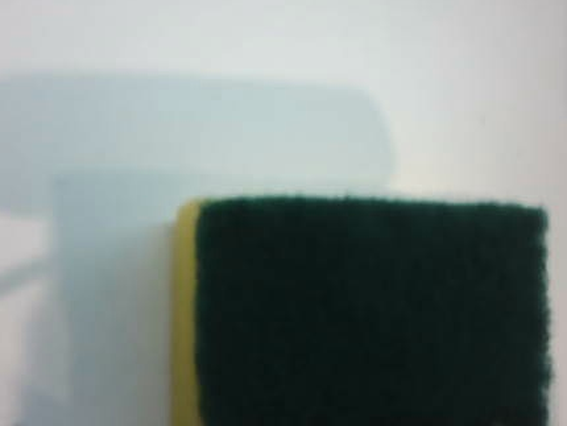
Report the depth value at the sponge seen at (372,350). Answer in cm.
9.5 cm
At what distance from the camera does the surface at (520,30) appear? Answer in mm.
152 mm
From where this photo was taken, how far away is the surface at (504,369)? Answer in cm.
10.4 cm
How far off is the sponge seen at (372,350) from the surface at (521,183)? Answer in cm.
7.5 cm
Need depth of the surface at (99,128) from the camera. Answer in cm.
11.7 cm
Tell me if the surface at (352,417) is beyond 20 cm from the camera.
No
